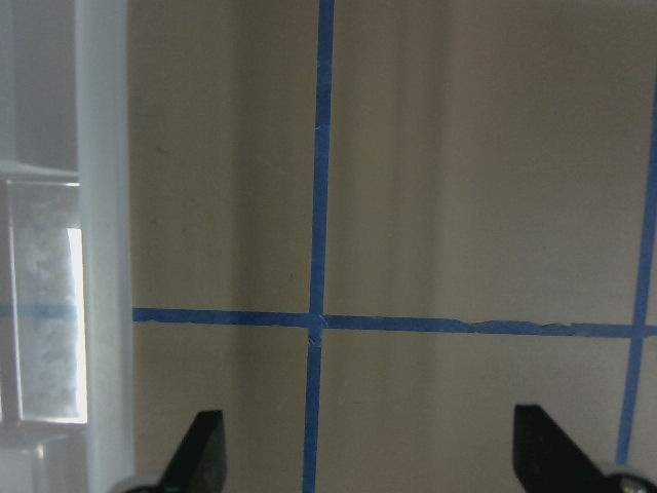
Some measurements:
What's the depth of the point at [369, 157] in this frame? Use centimeters.
=> 33 centimetres
Is the point at [266, 427] at less than 70 centimetres from the camera? (Y/N)
=> Y
how about the point at [381, 443], is it farther than 17 centimetres from the camera
(Y/N)
=> Y
What distance is there between the point at [395, 79] and the point at [381, 443]? Use centimeters.
=> 26 centimetres
